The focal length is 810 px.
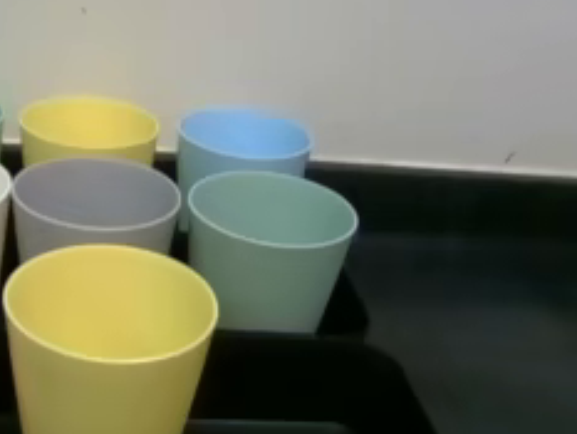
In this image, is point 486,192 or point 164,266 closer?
point 164,266

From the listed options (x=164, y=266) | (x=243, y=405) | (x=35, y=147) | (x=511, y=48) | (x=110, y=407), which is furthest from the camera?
(x=511, y=48)

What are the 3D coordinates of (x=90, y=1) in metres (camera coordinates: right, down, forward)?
(-0.113, -0.122, 0.447)

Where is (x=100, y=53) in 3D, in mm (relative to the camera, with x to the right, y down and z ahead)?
(-110, -95, 461)

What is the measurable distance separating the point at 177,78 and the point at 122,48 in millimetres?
37

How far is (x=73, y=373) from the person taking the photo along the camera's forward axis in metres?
0.25

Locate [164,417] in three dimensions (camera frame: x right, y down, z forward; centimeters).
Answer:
(-4.3, 6.9, 27.1)

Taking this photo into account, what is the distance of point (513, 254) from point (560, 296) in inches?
2.01

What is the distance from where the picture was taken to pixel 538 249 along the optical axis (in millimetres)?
577

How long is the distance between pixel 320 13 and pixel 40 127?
6.95 inches

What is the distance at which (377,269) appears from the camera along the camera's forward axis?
518 mm

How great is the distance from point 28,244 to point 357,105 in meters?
0.25

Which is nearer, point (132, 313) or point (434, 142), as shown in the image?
point (132, 313)

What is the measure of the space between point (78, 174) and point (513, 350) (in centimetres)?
25.6

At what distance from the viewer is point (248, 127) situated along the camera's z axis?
1.537 ft

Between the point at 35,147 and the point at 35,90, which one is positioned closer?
the point at 35,147

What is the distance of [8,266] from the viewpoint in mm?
358

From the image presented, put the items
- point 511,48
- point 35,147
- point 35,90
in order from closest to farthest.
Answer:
1. point 35,147
2. point 35,90
3. point 511,48

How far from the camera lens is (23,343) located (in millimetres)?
250

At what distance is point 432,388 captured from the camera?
0.42 m

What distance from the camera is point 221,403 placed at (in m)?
0.35

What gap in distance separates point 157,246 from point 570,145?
33.5cm

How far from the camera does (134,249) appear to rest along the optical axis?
0.30 m
